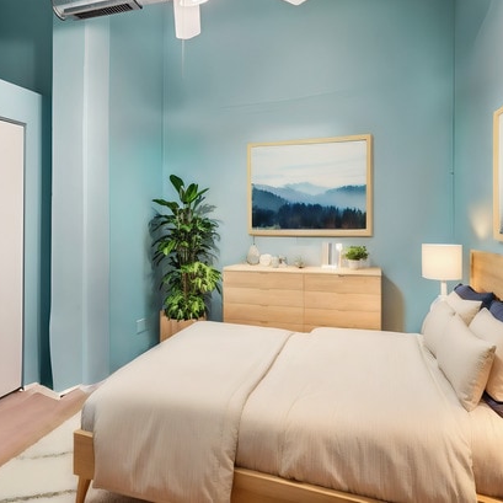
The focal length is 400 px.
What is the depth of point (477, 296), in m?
2.453
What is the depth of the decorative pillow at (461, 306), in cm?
223.6
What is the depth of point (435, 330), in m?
2.365
